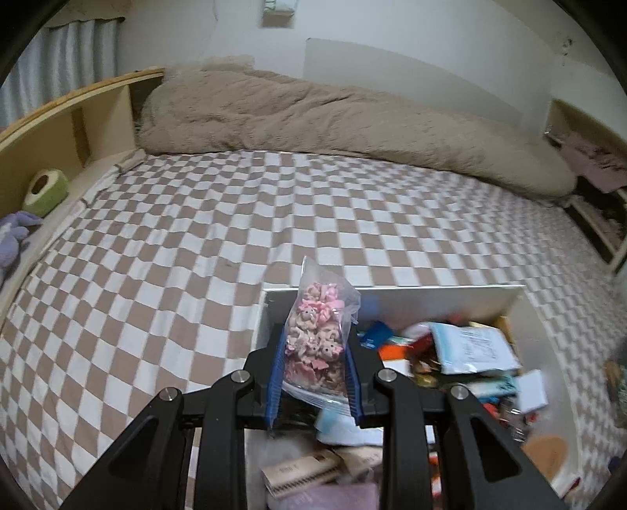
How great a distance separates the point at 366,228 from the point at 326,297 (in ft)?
1.091

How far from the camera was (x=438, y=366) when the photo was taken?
0.615 feet

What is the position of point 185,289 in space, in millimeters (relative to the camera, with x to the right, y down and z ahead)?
(-176, 28, 304)

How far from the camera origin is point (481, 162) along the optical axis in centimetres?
63.0

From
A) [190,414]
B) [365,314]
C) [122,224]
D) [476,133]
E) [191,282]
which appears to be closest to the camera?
[190,414]

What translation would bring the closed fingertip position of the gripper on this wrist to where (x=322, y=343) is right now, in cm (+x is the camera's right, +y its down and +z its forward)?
(0.5, -0.2, -2.7)

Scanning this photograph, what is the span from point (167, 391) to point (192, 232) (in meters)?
0.369

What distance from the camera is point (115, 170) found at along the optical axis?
0.460 m

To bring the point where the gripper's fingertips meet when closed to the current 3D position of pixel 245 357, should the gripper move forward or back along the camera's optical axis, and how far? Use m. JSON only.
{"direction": "forward", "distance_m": 0.124}

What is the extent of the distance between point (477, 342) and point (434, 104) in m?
1.064

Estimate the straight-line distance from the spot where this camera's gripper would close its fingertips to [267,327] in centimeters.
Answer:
7.4

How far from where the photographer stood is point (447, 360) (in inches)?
7.26

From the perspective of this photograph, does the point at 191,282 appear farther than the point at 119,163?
No

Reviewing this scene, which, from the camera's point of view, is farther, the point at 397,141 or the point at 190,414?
the point at 397,141

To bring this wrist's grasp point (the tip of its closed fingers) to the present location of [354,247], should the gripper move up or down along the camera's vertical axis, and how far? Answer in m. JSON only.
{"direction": "up", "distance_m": 0.070}

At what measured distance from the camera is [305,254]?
37.2 cm

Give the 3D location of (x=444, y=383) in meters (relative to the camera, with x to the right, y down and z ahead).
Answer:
(0.120, 0.103, 0.174)

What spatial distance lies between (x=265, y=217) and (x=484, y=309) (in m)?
0.380

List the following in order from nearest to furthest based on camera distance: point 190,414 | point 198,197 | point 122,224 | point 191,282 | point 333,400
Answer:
1. point 190,414
2. point 333,400
3. point 191,282
4. point 122,224
5. point 198,197

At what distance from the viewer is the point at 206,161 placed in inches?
22.84

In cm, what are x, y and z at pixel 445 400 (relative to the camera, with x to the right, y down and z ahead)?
(4.6, 4.5, 6.5)

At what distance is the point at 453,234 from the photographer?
1.476 feet

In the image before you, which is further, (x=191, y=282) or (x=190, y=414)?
(x=191, y=282)

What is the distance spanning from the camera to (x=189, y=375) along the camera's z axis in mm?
229

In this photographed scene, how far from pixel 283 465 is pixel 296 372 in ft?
0.304

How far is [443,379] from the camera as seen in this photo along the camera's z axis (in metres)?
0.177

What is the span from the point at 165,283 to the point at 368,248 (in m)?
0.325
